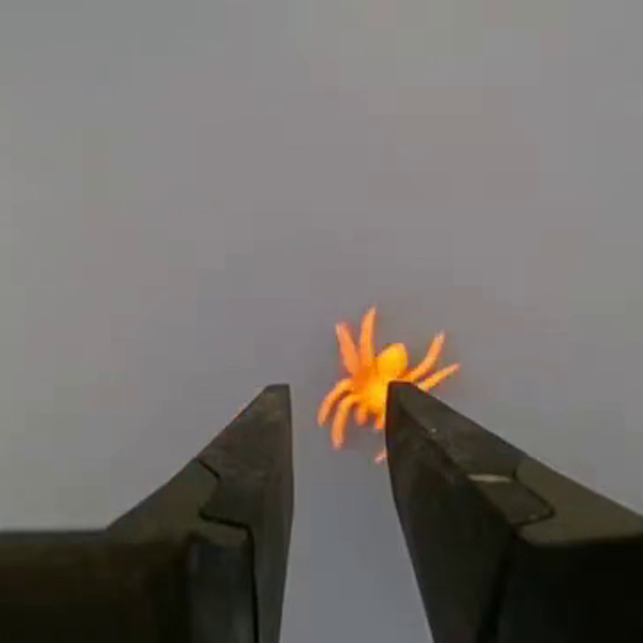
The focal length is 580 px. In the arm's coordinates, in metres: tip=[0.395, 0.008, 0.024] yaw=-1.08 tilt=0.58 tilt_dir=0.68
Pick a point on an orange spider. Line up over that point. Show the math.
Orange spider: at (372, 372)
Where the gripper would land: (338, 421)
Offset right in the image: about 0.007 m
Offset up in the image: about 0.011 m
Image right, in the arm's axes = (cos(yaw), sin(yaw)) = (cos(-1.08), sin(-1.08)) = (0.471, -0.882)
Image up, in the arm's axes = (-sin(yaw), cos(yaw)) = (0.882, 0.471)
Move = offset right * image right + offset up * image up = 0.007 * (0.471, -0.882) + 0.011 * (0.882, 0.471) = (0.013, -0.001) m
Target = tip + move = (0.395, 0.008) + (0.013, -0.001) = (0.408, 0.007) m
Distance to move = sqrt(0.013^2 + (-0.001)^2) = 0.013 m
Lined up before the move (within 0.02 m)? 0.013 < 0.02, so yes
